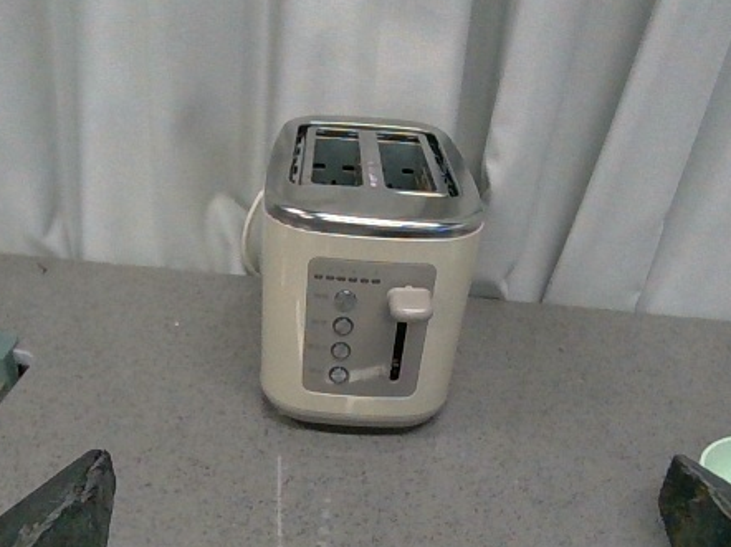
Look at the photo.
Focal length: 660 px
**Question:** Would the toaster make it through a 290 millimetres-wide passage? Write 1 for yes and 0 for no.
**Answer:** 1

